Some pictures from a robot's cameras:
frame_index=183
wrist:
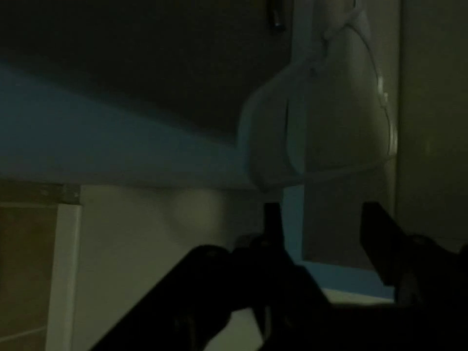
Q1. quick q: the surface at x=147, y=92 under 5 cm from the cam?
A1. nope

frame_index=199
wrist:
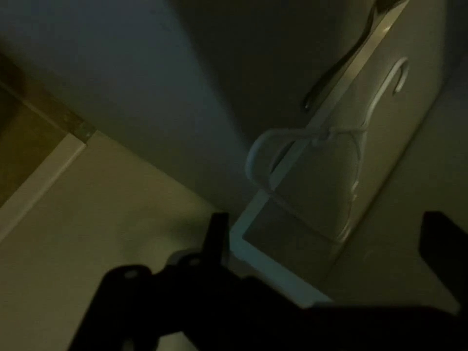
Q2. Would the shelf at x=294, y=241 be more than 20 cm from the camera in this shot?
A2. yep

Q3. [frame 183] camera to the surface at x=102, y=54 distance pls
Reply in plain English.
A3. Approximately 10.7 cm.

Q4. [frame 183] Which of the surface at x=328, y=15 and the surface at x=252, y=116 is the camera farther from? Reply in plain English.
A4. It would be the surface at x=328, y=15.

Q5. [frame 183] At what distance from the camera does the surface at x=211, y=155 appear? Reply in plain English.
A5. 17.3 cm, roughly.

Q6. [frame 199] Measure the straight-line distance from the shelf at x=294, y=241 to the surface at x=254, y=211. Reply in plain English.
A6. 12.6 cm or so.

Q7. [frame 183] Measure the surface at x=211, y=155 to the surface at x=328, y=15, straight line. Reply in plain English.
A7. It's about 14.1 cm.

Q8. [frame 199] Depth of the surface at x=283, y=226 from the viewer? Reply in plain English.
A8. Estimated at 37.9 cm.

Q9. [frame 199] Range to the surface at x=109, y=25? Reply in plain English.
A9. Close to 24.7 cm.

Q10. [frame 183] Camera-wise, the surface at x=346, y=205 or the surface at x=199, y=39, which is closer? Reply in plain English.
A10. Closer: the surface at x=199, y=39

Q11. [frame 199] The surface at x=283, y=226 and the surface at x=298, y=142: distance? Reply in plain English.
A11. ~9.6 cm

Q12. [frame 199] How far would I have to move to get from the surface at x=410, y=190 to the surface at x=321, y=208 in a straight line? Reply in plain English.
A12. Close to 31.6 cm.

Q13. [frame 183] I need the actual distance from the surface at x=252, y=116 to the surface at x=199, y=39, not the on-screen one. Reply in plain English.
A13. My estimate is 4.4 cm.

